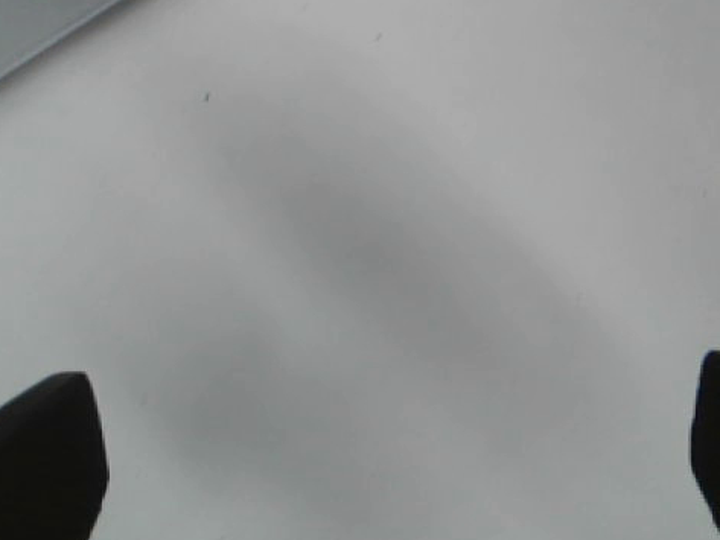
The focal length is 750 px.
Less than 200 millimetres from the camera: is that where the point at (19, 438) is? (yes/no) Yes
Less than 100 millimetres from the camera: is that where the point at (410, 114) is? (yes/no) No
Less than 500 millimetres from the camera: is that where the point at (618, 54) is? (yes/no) Yes
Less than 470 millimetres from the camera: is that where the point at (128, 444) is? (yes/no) Yes
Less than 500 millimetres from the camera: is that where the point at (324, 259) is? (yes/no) Yes
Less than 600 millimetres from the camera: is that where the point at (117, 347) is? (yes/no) Yes
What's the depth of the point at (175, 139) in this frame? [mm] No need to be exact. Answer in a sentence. Seen from the camera, the point at (175, 139) lies at a depth of 287 millimetres.
